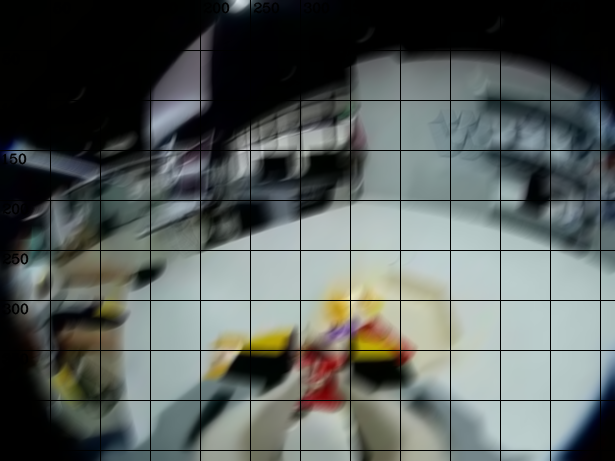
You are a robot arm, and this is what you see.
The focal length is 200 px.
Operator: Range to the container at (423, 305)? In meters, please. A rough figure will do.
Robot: 0.3 m
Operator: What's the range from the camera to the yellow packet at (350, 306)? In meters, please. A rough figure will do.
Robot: 0.3 m
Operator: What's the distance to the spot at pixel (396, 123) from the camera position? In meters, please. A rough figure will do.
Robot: 2.1 m
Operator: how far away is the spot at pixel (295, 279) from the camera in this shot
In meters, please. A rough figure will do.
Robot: 0.4 m
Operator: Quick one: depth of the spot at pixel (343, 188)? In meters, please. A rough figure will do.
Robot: 2.6 m
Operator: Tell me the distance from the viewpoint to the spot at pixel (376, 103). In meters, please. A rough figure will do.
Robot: 2.1 m
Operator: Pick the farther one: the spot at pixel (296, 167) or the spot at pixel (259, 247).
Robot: the spot at pixel (296, 167)
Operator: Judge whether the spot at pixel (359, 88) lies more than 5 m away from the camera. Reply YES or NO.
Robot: NO
